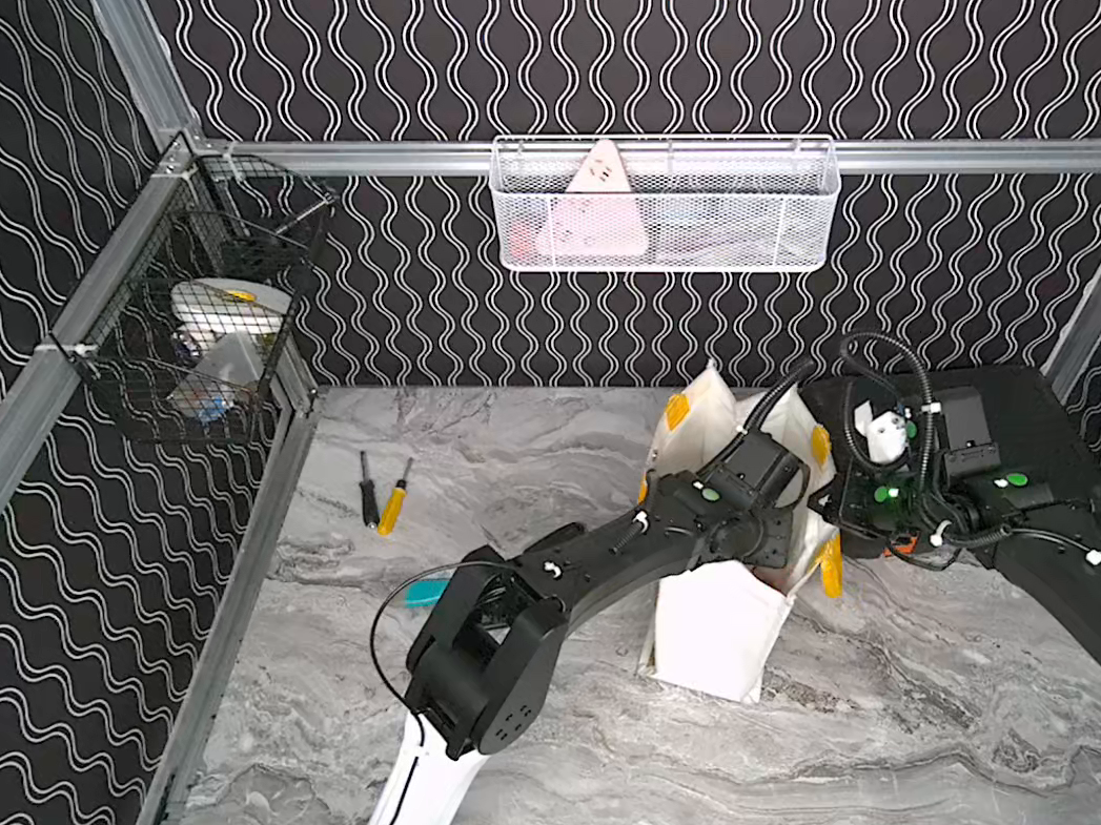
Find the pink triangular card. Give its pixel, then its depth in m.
(594, 217), 0.881 m
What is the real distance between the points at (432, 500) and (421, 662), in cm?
54.7
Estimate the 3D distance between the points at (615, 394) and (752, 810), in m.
0.654
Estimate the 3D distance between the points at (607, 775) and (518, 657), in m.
0.395
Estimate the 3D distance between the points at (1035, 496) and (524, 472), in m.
0.717
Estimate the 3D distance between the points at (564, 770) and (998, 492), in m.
0.545
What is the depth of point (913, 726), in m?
0.902
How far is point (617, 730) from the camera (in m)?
0.896
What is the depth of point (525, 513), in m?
1.086
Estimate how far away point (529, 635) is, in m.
0.531
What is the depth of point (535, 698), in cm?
57.0
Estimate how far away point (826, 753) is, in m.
0.880
